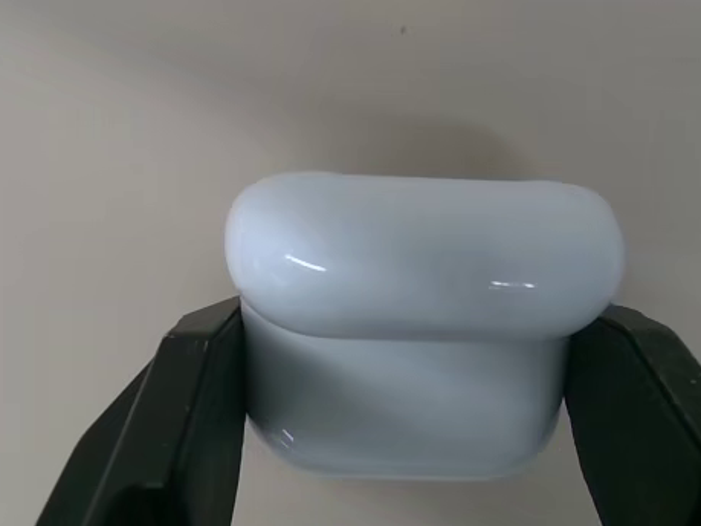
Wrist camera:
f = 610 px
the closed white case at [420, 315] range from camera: 7 cm
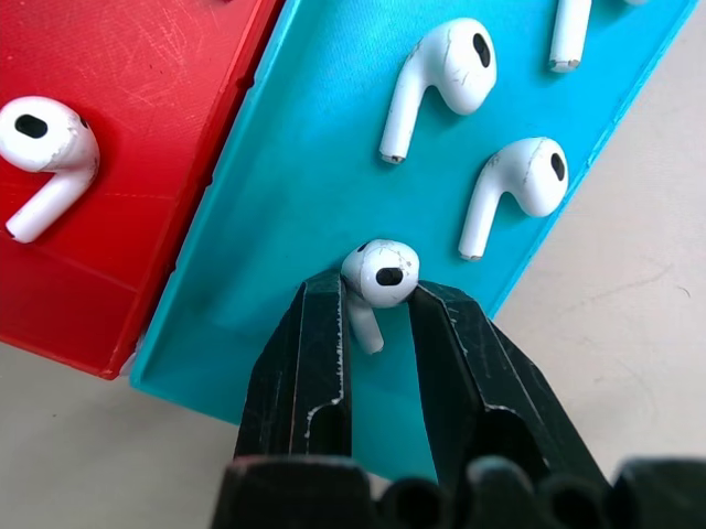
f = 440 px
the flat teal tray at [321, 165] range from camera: 10 cm
